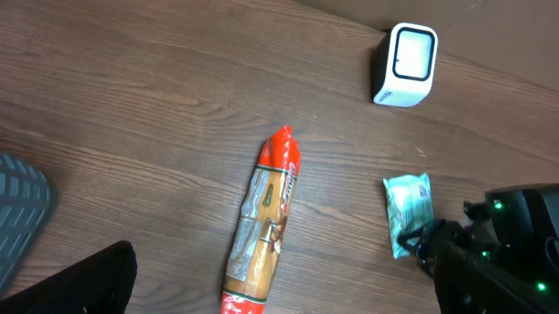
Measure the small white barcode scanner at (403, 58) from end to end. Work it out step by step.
True size ≈ 13.8 cm
Edge pixels: (397, 106), (409, 24)
Size in the image = √((409 − 397)² + (106 − 24)²) = 83 px
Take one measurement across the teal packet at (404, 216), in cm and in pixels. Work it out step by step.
True size ≈ 7.8 cm
Edge pixels: (387, 218), (433, 213)
Size in the image = √((433 − 387)² + (218 − 213)²) = 46 px
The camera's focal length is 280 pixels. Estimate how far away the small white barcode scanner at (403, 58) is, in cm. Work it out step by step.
Depth = focal length × true size ÷ size in the image = 280 × 13.8 ÷ 83 = 46.6 cm
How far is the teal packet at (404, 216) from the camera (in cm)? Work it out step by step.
Depth = focal length × true size ÷ size in the image = 280 × 7.8 ÷ 46 = 47.5 cm
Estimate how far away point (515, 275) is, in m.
0.301
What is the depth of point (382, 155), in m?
0.510
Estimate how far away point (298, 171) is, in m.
0.428
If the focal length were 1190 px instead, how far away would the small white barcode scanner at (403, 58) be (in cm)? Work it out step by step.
Depth = focal length × true size ÷ size in the image = 1190 × 13.8 ÷ 83 = 197.9 cm
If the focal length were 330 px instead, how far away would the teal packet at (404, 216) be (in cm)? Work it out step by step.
Depth = focal length × true size ÷ size in the image = 330 × 7.8 ÷ 46 = 56.0 cm
